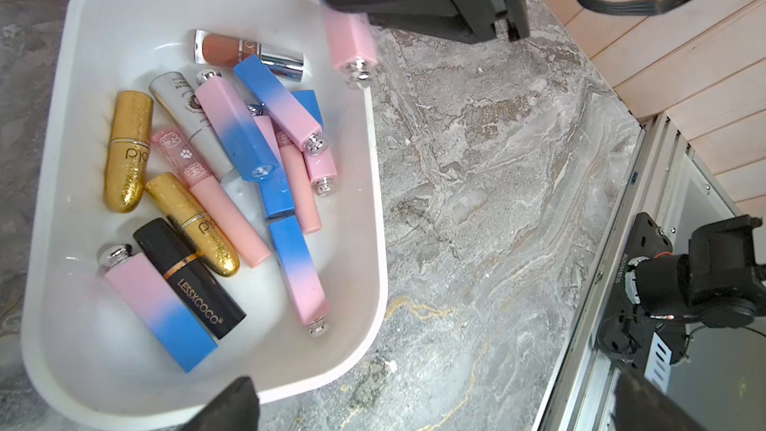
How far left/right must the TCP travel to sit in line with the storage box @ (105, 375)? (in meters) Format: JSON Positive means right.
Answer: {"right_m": -0.171}
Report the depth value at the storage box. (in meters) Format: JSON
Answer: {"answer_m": 0.187}
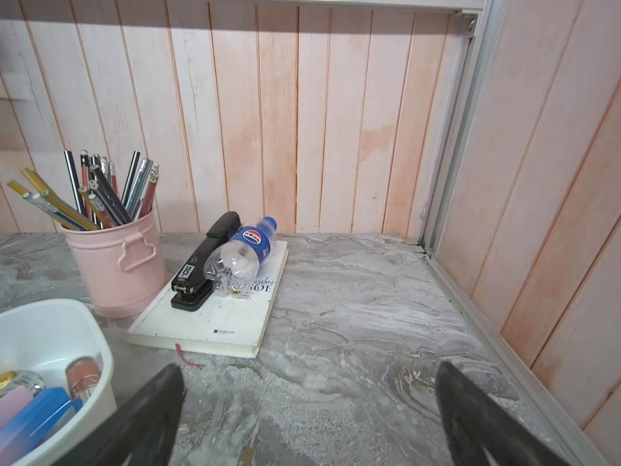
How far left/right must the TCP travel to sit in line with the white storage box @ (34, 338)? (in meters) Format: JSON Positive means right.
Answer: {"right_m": -0.277}
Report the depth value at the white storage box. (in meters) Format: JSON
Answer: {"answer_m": 0.259}
